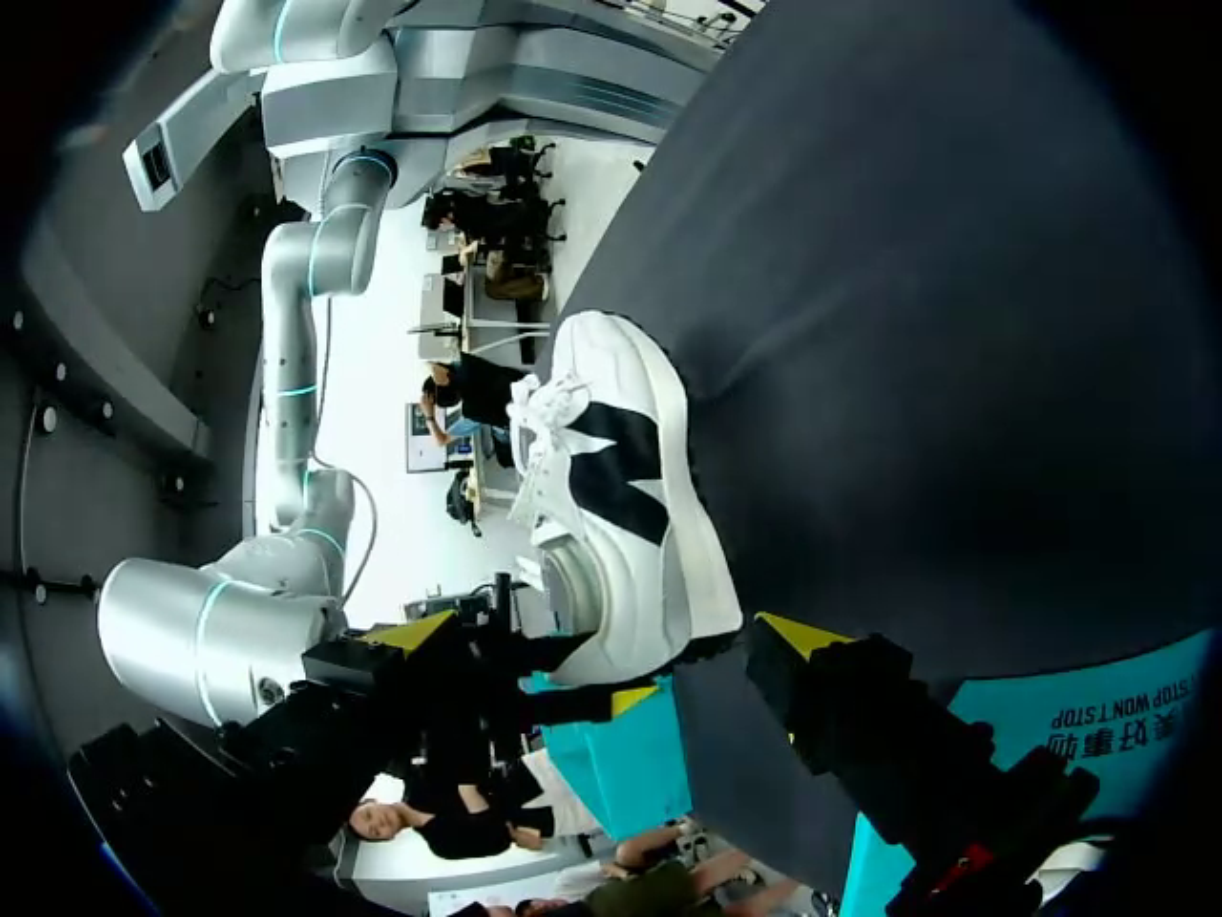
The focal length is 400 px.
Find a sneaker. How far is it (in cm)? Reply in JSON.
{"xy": [608, 505], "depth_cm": 23.9}
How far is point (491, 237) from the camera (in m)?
2.84
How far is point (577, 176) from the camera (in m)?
2.61
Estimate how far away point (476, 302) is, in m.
3.38
